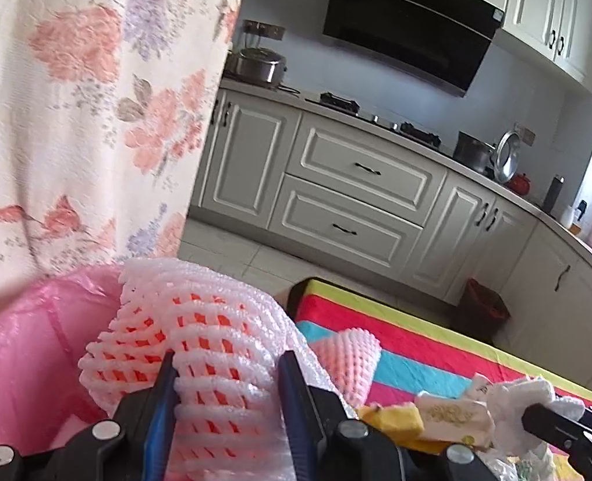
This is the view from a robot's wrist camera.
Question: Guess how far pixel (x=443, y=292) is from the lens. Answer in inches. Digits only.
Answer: 72.1

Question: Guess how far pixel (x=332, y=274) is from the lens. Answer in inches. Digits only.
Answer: 74.2

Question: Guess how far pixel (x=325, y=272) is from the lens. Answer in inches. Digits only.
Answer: 73.9

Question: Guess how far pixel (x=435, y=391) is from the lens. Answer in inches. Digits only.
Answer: 16.3

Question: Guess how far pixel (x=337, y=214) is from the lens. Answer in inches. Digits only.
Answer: 70.1

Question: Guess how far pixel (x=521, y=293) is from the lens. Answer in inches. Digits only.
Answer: 60.9

